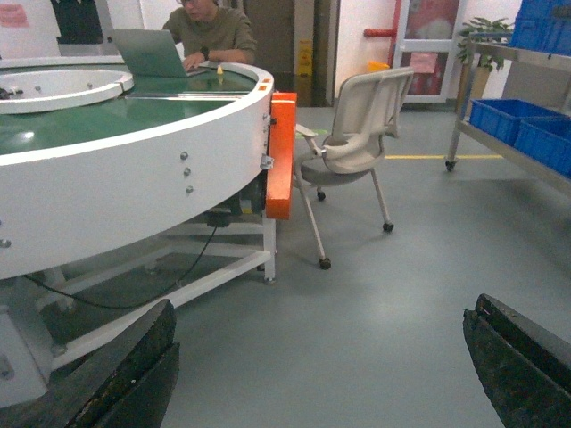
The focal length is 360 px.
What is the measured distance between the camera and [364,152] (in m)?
1.649

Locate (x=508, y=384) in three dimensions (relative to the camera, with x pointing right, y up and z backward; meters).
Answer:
(0.053, -0.040, -0.088)

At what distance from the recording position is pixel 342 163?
1554 mm

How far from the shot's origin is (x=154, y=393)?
8.6 centimetres

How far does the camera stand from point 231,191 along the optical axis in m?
1.043

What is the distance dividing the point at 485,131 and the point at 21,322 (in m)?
2.523

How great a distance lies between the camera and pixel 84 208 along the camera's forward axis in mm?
741

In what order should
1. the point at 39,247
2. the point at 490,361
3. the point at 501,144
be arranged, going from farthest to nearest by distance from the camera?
the point at 501,144 > the point at 39,247 > the point at 490,361

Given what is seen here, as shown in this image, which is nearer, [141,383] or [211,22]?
[141,383]

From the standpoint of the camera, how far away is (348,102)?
1372 mm

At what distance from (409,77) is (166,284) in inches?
54.52

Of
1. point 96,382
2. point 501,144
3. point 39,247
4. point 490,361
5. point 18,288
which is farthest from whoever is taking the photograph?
point 501,144

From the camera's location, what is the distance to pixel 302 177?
1.650 m

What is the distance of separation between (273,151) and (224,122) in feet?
1.007

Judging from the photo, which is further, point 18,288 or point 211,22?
point 211,22

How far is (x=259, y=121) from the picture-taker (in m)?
1.114

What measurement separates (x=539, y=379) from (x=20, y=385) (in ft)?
3.935

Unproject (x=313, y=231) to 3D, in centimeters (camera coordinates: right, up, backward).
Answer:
(9.4, -3.7, -168.0)

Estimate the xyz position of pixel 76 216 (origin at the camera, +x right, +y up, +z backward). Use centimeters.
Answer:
(-44.4, 1.5, -73.7)

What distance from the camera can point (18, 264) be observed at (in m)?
0.714

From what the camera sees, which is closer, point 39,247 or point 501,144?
point 39,247

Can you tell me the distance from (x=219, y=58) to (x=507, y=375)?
1996 mm

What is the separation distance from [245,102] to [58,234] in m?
0.607
